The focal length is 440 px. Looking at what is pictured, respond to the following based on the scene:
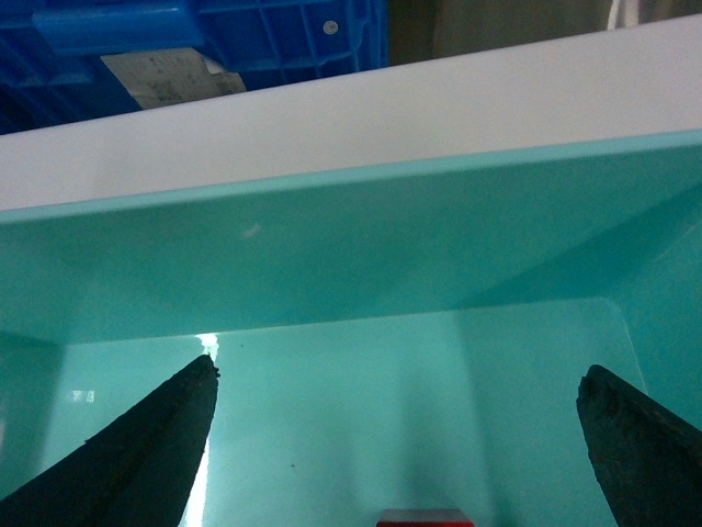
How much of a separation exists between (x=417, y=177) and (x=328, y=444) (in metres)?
0.12

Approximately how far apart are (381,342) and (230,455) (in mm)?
80

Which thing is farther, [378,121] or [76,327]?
[378,121]

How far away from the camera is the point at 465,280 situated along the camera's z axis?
0.17 m

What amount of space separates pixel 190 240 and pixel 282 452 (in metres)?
0.10

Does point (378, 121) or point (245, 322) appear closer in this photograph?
point (245, 322)

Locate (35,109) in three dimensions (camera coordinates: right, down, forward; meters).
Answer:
(-0.265, -0.139, 0.366)

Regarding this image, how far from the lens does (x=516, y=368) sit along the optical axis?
18.7cm

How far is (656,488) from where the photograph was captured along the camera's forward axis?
77 millimetres

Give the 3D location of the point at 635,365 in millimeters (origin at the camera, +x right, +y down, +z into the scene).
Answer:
(117, 37, 182)

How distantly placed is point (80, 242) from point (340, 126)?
165 millimetres

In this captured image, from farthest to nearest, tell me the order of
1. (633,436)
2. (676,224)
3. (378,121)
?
(378,121)
(676,224)
(633,436)

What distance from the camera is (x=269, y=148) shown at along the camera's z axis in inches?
10.03

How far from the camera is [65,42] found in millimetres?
286

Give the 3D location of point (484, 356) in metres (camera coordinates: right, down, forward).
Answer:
(0.056, 0.035, 0.190)

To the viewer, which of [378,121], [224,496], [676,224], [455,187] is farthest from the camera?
[378,121]

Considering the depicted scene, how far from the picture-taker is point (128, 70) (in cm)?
32.8

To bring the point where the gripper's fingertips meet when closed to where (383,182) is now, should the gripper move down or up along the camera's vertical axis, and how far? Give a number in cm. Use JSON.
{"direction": "up", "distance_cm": 4.6}

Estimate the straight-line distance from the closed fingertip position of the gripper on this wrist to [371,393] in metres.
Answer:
0.09

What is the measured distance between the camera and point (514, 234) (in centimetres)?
14.1

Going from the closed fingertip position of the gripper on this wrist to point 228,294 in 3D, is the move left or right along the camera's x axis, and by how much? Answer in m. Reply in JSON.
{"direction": "left", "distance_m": 0.058}

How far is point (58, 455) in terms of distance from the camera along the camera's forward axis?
0.20 meters

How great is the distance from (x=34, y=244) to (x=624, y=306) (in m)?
0.22

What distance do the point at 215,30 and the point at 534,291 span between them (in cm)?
26.1

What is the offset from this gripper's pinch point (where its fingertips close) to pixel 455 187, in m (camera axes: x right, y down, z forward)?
(0.017, -0.046, 0.014)

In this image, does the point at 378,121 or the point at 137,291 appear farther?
the point at 378,121

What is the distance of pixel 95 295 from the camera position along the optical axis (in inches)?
6.47
